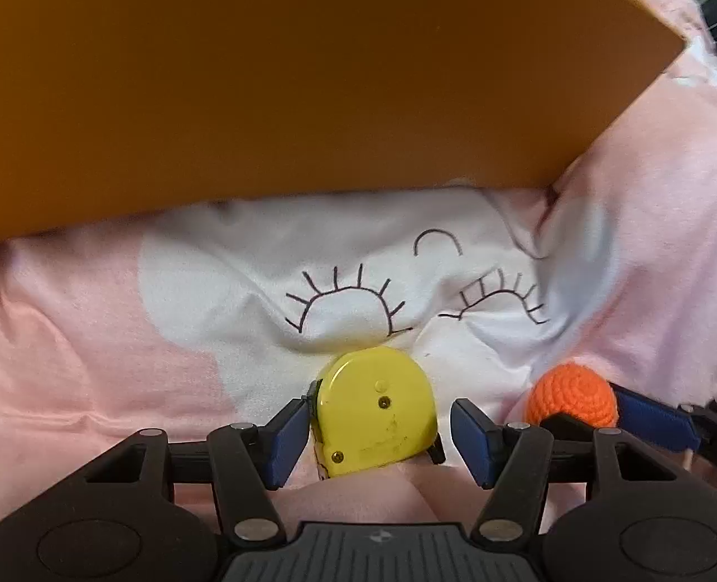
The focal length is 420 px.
depth from camera for the surface at (167, 384)
Give it in inches. Just the number.
=> 5.3
Which is farther out, the surface at (673, 207) or the pink bed cover at (99, 339)?
=> surface at (673, 207)
More than 10 in between the camera and the surface at (364, 318)? Reply YES or NO.
=> NO
What's the range from the camera to the surface at (576, 132) in inches? Just the number.
=> 6.6
Range to the yellow tape measure at (375, 411) in inches? Just the number.
=> 5.7
Estimate the camera's range to the surface at (284, 411). Give it in inches. Just the number.
=> 5.0
Depth reading at the surface at (591, 324) in inches? Just the number.
=> 7.2
Can you measure the pink bed cover at (99, 339) to the yellow tape measure at (375, 411) in inches? Just the number.
=> 4.1
